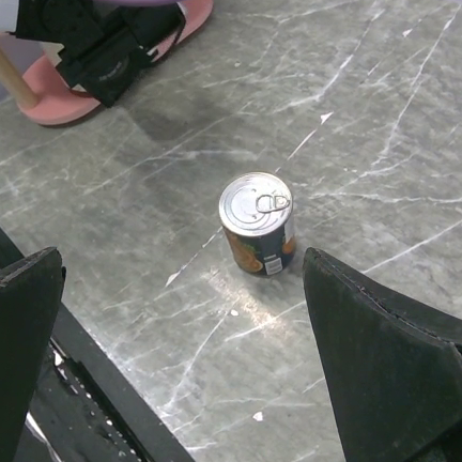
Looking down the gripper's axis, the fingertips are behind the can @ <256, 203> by 18.3 centimetres.
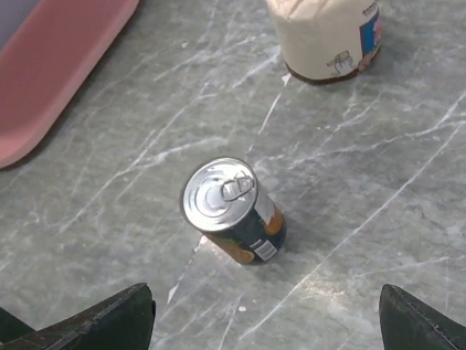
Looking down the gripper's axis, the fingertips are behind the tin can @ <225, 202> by 19.2 centimetres.
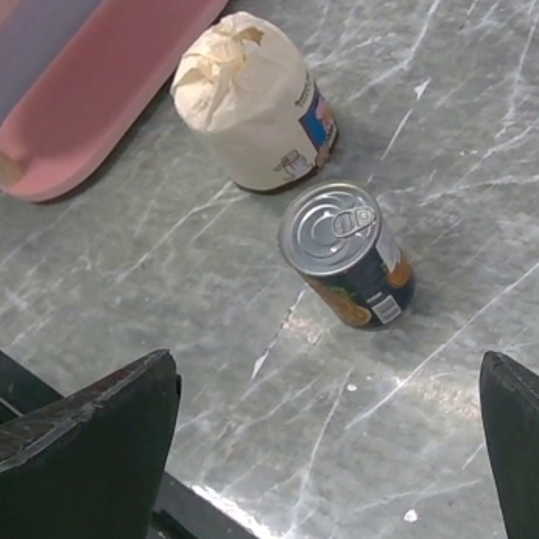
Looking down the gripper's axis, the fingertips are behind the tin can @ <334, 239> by 21.3 centimetres.
